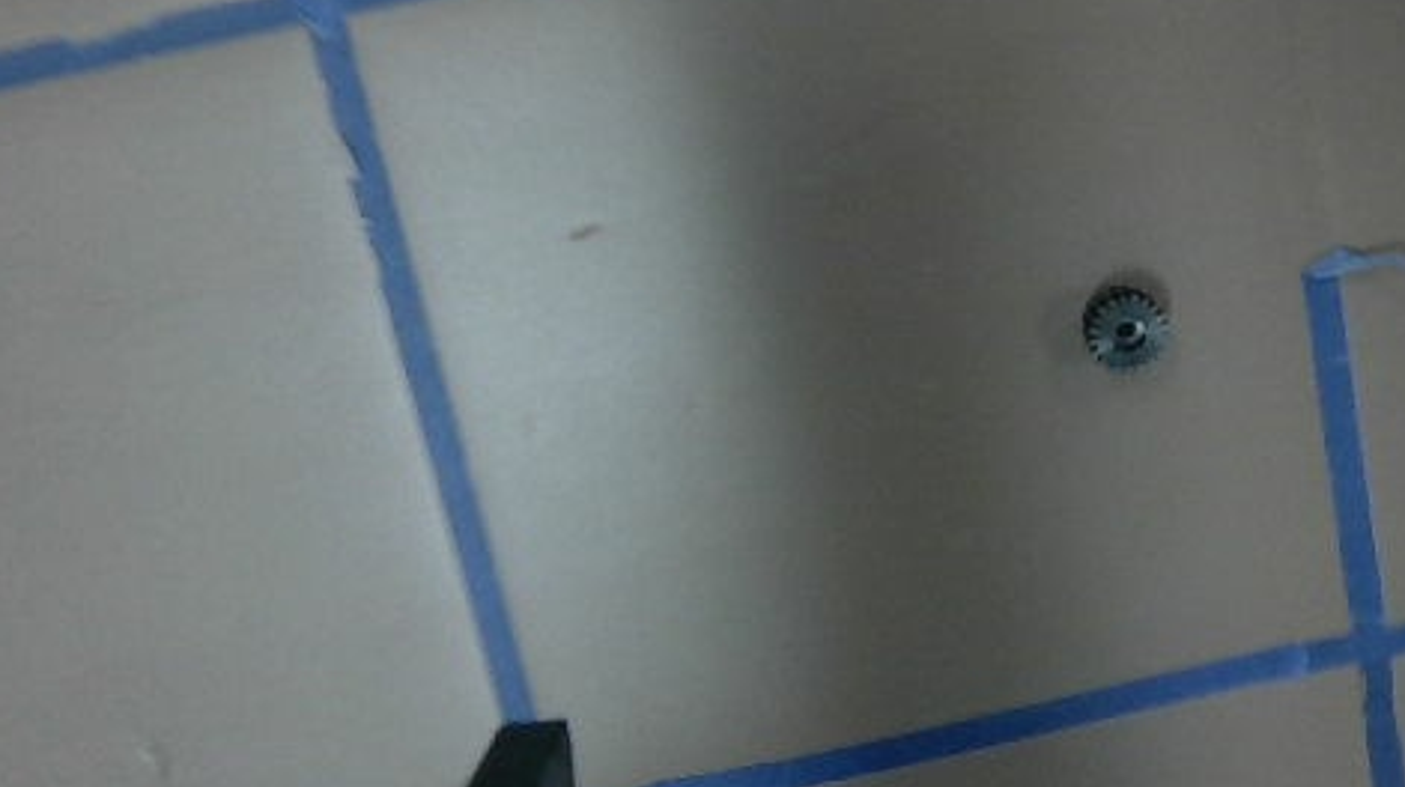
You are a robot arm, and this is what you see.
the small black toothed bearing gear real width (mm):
25
